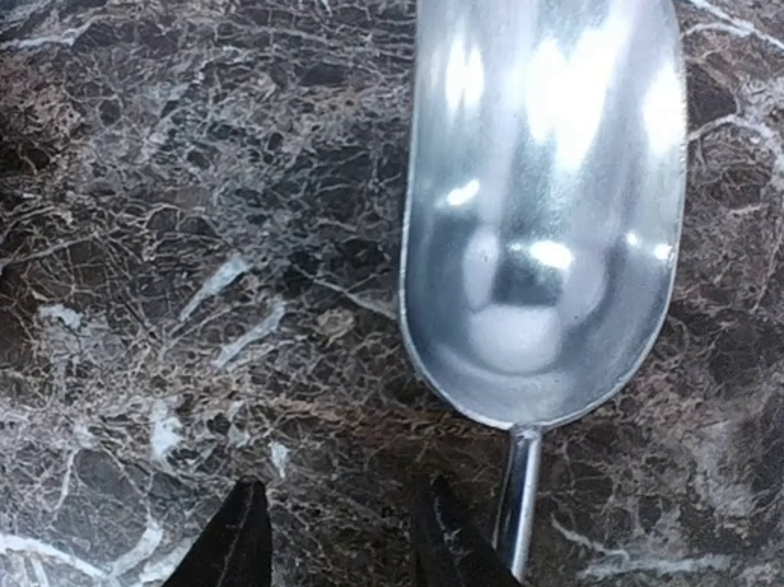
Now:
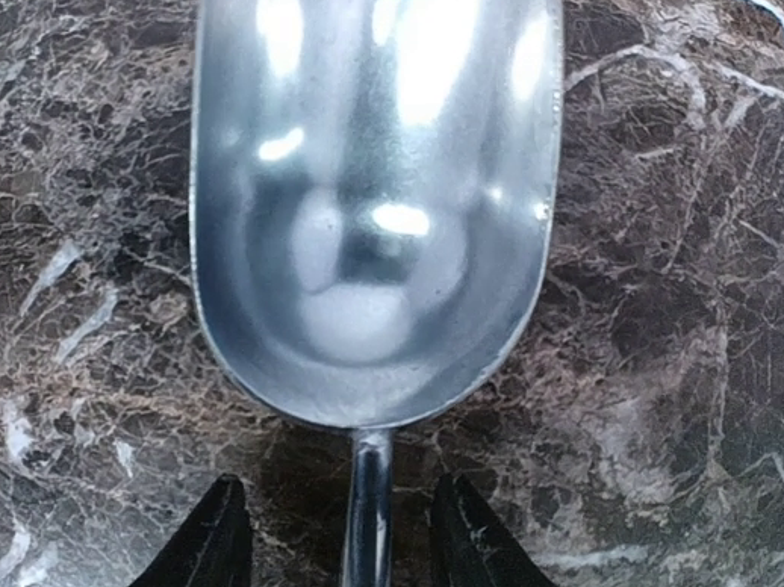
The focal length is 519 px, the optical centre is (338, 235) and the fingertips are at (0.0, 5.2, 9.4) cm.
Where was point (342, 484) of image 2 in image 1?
[484, 487]
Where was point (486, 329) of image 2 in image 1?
[620, 348]
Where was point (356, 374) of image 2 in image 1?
[509, 382]
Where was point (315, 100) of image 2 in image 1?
[482, 149]
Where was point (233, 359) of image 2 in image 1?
[424, 360]
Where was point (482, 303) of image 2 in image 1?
[616, 327]
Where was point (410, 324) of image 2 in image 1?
[556, 342]
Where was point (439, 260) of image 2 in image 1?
[578, 290]
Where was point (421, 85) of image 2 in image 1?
[567, 139]
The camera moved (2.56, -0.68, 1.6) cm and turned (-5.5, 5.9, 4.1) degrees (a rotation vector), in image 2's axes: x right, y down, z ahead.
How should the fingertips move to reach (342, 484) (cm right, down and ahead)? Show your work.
In image 1: (484, 487)
Lens distortion: too large to triangulate
Estimated depth ≈ 10.4 cm
Right of the camera ≈ 0.1 cm
Down from the camera ≈ 5.4 cm
From the fingertips = (right, down, depth) - fingertips = (0.1, 5.4, 10.4) - (0.0, 5.2, 9.4) = (0.1, 0.2, 1.0) cm
Between the fingers? maybe
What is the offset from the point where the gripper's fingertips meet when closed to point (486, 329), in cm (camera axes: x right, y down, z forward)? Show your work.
In image 1: (620, 348)
Lens distortion: too large to triangulate
Estimated depth ≈ 10.5 cm
Right of the camera = (x - centre x) × depth / focal length = (486 - 338) × 10.5 / 519 = 3.0 cm
Down from the camera = (y - centre y) × depth / focal length = (329 - 235) × 10.5 / 519 = 1.9 cm
From the fingertips = (right, down, depth) - fingertips = (3.0, 1.9, 10.5) - (0.0, 5.2, 9.4) = (3.0, -3.3, 1.1) cm
Between the fingers? no
